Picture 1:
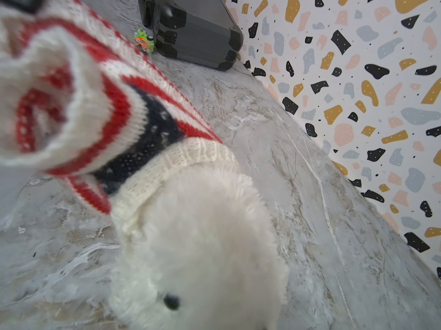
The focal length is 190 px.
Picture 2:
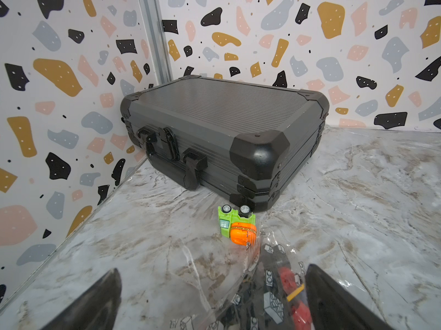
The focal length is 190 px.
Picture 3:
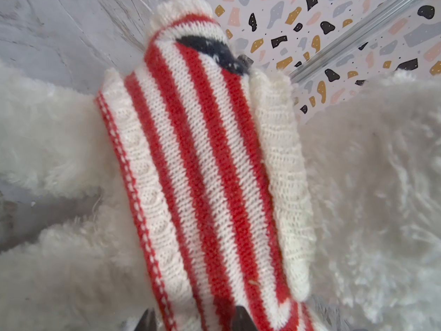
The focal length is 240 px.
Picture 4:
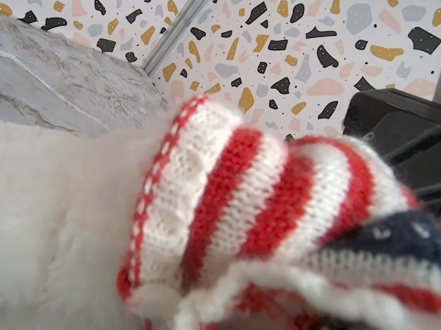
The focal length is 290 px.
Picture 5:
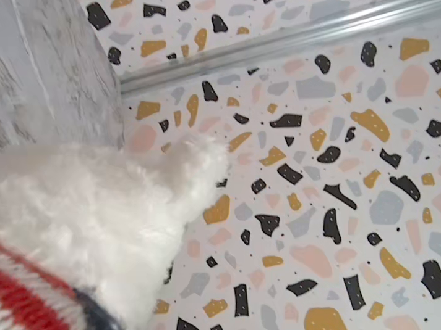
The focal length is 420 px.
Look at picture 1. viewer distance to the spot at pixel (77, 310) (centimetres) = 18.6
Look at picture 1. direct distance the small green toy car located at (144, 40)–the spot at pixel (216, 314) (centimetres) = 48.6
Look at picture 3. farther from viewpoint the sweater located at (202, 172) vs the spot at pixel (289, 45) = spot at pixel (289, 45)
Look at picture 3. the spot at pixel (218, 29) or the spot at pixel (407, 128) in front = spot at pixel (407, 128)
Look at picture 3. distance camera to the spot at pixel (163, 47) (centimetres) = 10.9
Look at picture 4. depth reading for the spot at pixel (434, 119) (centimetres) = 14.3
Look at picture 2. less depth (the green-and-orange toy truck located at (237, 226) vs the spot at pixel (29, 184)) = green-and-orange toy truck located at (237, 226)
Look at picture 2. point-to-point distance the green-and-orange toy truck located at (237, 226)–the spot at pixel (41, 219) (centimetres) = 28.7
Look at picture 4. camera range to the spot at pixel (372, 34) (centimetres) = 69.2
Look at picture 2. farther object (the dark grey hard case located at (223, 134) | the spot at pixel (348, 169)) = spot at pixel (348, 169)
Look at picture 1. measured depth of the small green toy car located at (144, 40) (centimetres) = 40.7
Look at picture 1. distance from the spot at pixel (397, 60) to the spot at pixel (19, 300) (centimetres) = 71.3
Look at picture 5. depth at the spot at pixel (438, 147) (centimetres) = 82.7
